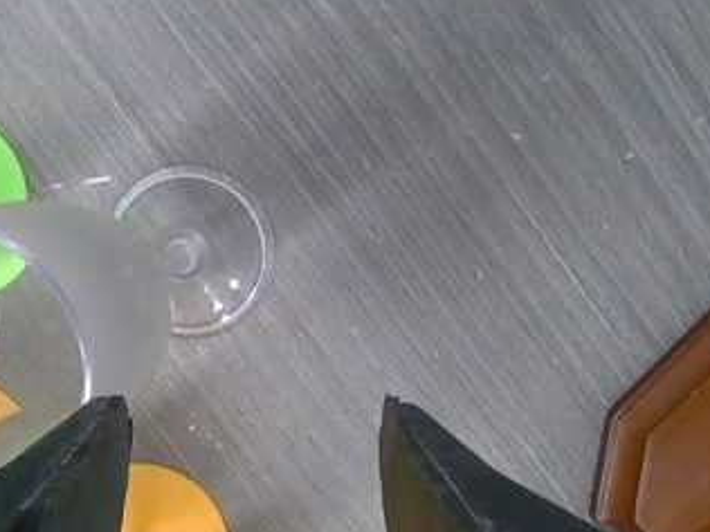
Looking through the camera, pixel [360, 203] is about 14 in away.
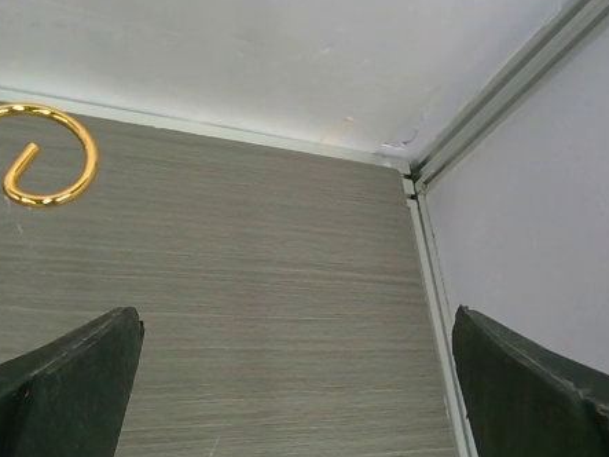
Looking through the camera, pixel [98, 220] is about 19 in away.
